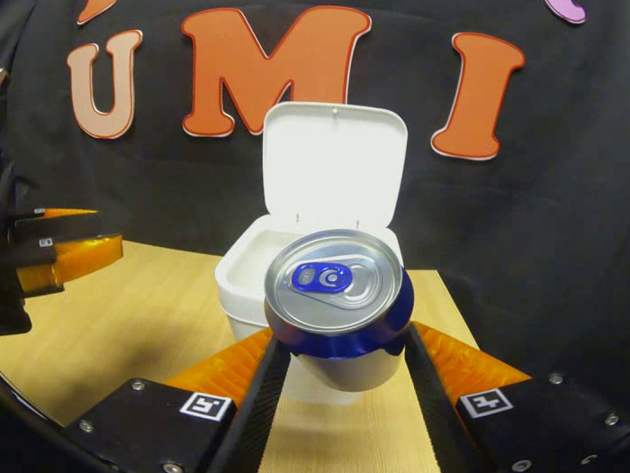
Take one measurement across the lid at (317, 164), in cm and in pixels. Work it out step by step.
Physical size ≈ 18.5 cm
Opposite edges: (262, 162), (403, 169)
Size in the image = √((403 - 262)² + (169 - 162)²) = 141 px
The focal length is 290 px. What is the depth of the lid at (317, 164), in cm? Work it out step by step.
Distance from the camera = focal length · physical size / size in the image = 290 · 18.5 / 141 = 38.0 cm
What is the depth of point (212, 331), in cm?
47.1
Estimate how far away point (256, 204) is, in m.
0.613
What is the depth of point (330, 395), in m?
0.339
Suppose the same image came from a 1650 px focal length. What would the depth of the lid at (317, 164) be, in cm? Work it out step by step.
Distance from the camera = focal length · physical size / size in the image = 1650 · 18.5 / 141 = 216.5 cm
